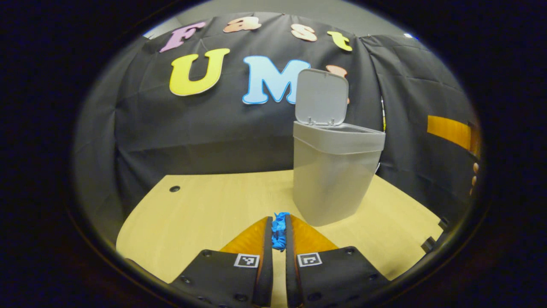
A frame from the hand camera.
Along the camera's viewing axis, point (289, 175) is 65.1cm out.
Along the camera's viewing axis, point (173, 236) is 25.1cm out.
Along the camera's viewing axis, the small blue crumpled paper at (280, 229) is 11.0cm out.
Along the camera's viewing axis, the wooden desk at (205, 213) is 37.5cm out.
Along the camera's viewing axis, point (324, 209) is 30.5cm out.
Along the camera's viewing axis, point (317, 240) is 8.3cm out.
